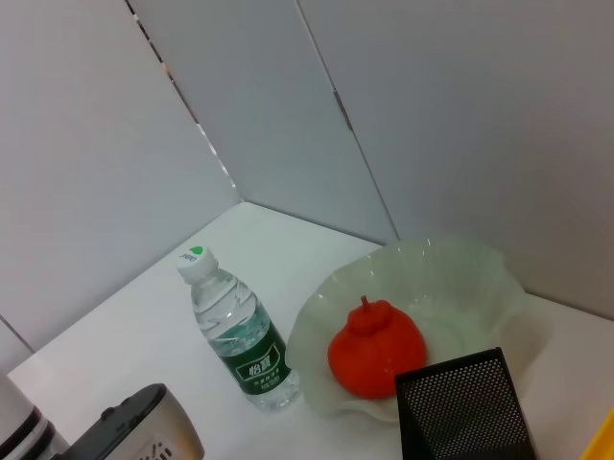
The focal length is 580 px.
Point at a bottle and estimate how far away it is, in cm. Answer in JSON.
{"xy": [237, 329], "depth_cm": 51.3}
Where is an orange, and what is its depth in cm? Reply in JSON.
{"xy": [376, 348], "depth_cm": 49.6}
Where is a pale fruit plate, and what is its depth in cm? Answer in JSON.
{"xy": [479, 278], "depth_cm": 53.3}
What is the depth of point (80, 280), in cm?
88.8
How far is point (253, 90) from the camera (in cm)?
71.5
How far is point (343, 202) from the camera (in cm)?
72.3
